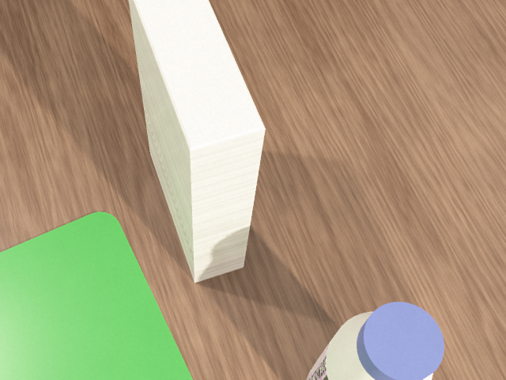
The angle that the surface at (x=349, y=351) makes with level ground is 69 degrees.
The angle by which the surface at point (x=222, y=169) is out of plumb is 0 degrees.
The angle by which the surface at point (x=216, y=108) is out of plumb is 90 degrees.
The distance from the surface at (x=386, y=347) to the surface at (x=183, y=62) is 5 inches.
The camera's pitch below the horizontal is 63 degrees.
